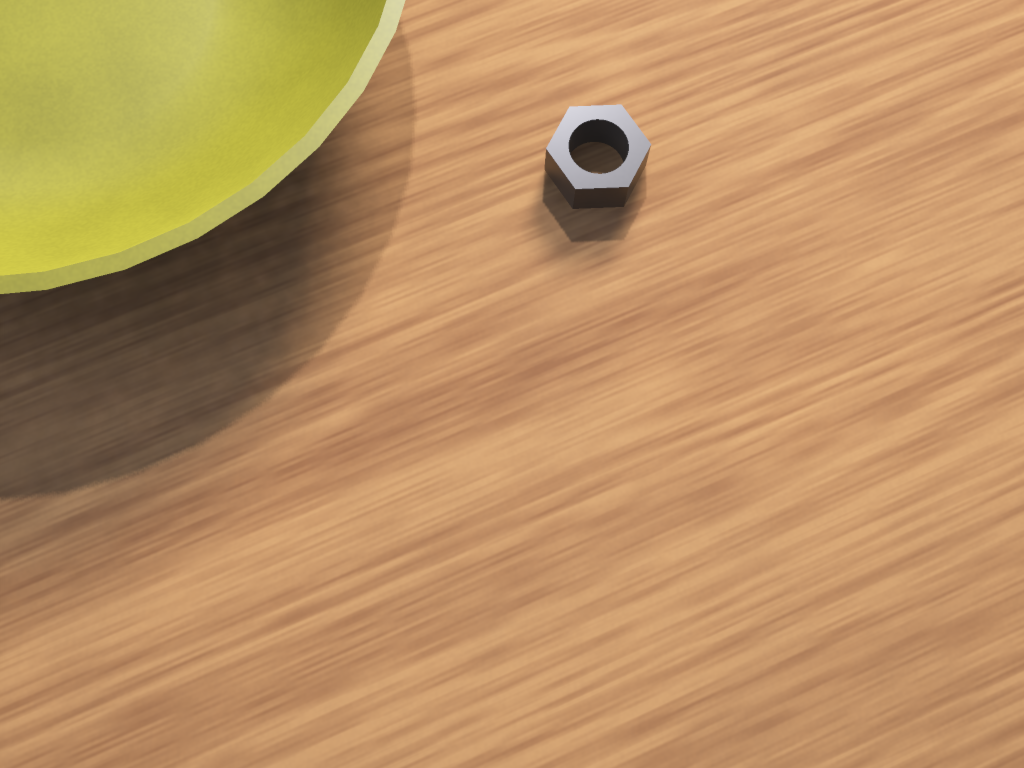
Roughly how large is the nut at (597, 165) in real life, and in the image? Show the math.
True span ≈ 1.8 cm
Edge pixels: (597, 105), (597, 207)
Span in pixels = 207 − 105 = 102 px
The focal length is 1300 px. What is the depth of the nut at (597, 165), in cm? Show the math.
Depth = focal length × true span / span in pixels = 1300 × 1.8 / 102 = 22.9 cm
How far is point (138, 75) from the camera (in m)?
0.236
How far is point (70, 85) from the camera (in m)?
0.235
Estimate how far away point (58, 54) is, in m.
0.237
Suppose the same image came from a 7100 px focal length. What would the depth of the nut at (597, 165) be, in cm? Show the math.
Depth = focal length × true span / span in pixels = 7100 × 1.8 / 102 = 125.3 cm
